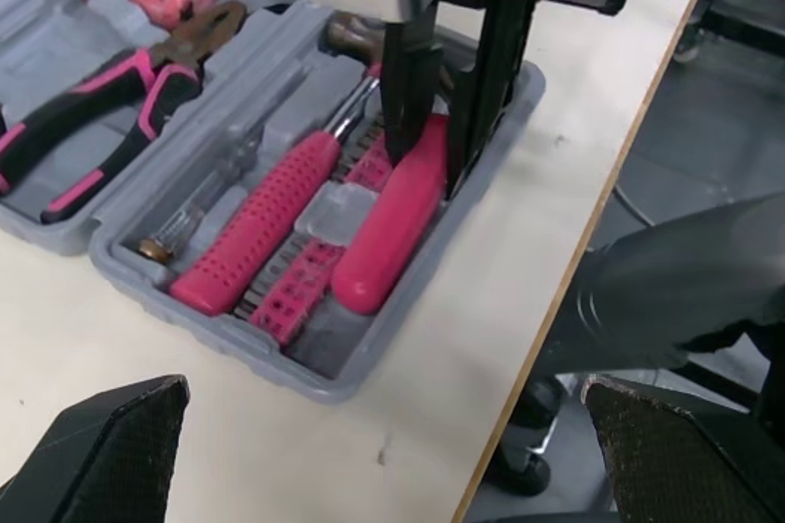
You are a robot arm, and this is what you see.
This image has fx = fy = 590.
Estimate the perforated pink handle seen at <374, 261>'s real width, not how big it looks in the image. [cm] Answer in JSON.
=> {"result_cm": 2.2}
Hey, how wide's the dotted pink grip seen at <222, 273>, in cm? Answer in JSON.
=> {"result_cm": 2.2}
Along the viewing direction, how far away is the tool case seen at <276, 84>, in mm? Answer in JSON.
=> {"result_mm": 276}
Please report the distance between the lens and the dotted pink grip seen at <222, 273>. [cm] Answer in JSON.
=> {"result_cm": 22.6}
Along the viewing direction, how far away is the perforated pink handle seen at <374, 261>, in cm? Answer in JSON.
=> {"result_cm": 22.4}
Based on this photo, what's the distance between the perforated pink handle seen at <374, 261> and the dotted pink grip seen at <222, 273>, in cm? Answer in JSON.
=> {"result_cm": 5.8}
